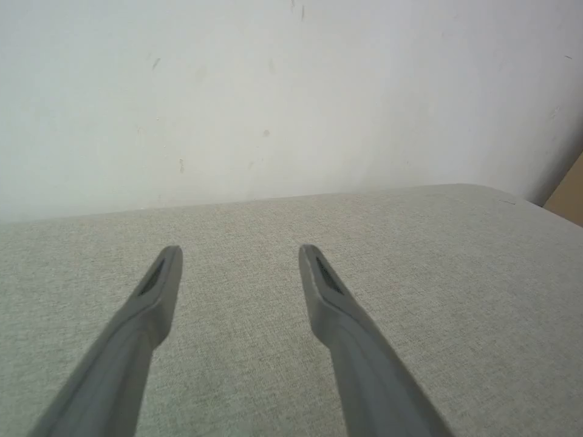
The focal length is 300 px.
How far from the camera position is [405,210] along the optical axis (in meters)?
0.389

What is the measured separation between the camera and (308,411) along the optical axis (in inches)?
5.98

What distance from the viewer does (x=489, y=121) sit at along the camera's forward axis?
69.6 centimetres

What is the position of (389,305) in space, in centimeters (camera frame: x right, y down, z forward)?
(7.0, 6.3, 23.0)

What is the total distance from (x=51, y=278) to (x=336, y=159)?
46.0 centimetres

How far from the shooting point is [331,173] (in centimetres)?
56.4

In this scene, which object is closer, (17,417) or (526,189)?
(17,417)

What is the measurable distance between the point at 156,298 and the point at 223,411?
10.1 centimetres

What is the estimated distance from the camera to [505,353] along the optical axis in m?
0.209

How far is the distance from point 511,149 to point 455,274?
2.309 ft

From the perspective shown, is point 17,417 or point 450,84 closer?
point 17,417

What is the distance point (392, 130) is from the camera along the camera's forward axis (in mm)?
576

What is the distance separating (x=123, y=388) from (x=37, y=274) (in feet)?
0.703

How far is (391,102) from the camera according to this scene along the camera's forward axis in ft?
1.755

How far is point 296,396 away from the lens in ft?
0.518

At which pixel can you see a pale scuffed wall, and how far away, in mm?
(229, 90), 393 mm

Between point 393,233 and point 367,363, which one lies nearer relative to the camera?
point 367,363

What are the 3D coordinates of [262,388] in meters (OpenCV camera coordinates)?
(-0.016, 0.089, 0.157)
